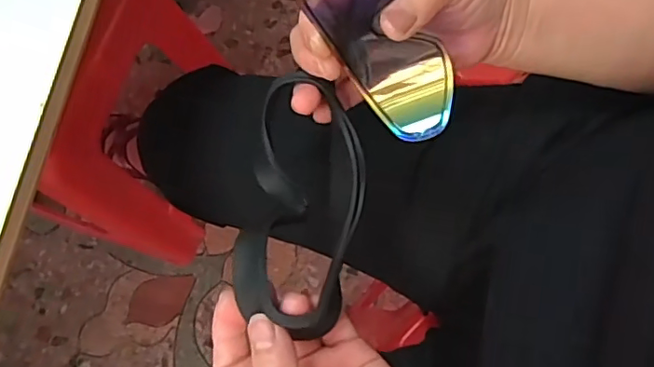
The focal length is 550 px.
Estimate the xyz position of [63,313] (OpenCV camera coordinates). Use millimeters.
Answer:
(-470, 232, 988)

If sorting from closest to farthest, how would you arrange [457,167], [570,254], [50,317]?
[570,254] → [457,167] → [50,317]

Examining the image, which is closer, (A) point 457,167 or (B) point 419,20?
(B) point 419,20

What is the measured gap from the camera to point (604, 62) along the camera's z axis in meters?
0.340

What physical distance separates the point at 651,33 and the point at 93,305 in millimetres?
953

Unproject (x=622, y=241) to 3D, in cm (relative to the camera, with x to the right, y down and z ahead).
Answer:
(13.6, 2.7, 25.5)

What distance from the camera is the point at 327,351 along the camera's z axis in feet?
0.971

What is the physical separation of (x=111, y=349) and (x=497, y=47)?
89.0cm

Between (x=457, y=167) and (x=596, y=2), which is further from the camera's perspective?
(x=457, y=167)

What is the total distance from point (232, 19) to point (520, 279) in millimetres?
902

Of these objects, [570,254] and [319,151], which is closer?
[570,254]

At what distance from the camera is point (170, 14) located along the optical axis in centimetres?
69.7

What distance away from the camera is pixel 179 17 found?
714mm

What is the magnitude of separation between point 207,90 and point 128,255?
0.653 meters

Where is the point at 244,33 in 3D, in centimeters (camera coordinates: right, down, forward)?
(-16.1, -29.3, 108.2)

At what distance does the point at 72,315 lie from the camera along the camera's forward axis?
0.988 metres

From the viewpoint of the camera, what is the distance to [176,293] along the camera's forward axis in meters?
0.989

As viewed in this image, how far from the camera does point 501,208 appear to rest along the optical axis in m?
0.367

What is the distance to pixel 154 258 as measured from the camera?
0.997 meters

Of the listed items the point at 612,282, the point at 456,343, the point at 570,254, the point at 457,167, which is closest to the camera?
the point at 612,282

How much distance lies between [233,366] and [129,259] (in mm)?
777

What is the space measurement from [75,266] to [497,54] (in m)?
0.900

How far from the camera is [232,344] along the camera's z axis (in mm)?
291
